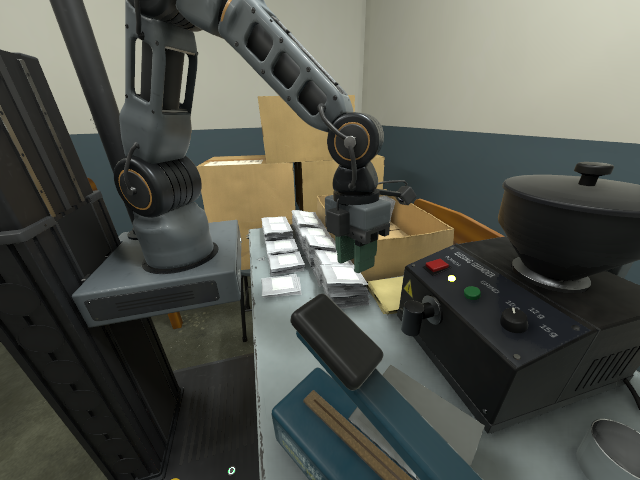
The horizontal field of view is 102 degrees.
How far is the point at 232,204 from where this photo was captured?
44.94 inches

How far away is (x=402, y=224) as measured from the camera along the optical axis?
911 mm

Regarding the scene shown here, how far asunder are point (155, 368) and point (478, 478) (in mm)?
851

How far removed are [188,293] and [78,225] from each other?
0.845 ft

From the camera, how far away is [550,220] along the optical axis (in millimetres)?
306

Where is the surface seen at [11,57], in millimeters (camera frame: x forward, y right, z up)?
(424, -505, 299)

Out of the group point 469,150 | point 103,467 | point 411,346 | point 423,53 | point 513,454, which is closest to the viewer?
point 513,454

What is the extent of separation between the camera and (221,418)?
0.84m

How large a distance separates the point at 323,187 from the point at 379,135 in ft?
2.78

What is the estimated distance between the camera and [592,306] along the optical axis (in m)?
0.33

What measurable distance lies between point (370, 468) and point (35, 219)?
0.60 metres

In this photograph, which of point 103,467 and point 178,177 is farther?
point 103,467

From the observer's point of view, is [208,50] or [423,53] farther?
[208,50]

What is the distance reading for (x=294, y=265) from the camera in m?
0.69

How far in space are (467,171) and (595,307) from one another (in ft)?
3.17

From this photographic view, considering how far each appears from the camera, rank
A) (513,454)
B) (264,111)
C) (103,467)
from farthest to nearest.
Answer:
1. (264,111)
2. (103,467)
3. (513,454)

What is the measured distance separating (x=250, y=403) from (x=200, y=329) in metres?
0.81

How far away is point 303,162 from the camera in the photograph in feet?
3.64

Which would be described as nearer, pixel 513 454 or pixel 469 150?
pixel 513 454

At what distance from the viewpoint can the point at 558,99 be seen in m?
0.79

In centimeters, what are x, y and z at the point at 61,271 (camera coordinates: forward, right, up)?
(46.0, -45.9, -5.6)

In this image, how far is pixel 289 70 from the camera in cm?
33.4

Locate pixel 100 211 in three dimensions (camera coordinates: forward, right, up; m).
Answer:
(0.599, -0.507, 0.066)
